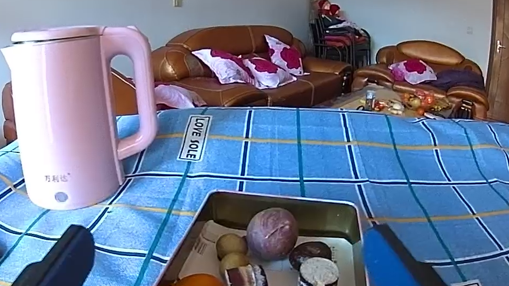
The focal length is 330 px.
Input: Looking at the picture, what's the actual width of the purple fruit at x=273, y=230? Use inches. Round it. Tell me briefly.
Output: Best guess: 2 in.
Input: I'd like the distance from the camera to the dark round fruit at x=309, y=250. Use inches. Round it. Tell me briefly.
Output: 11 in, roughly.
